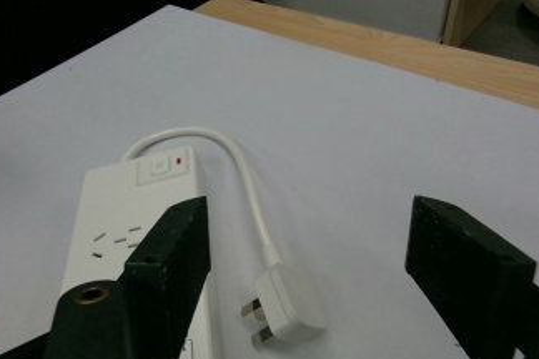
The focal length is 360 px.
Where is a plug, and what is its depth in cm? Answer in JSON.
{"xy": [286, 306], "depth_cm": 17.0}
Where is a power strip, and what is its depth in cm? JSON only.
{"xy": [132, 188], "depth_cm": 25.1}
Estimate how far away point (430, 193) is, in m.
0.245
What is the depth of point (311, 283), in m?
0.214
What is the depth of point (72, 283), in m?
0.207
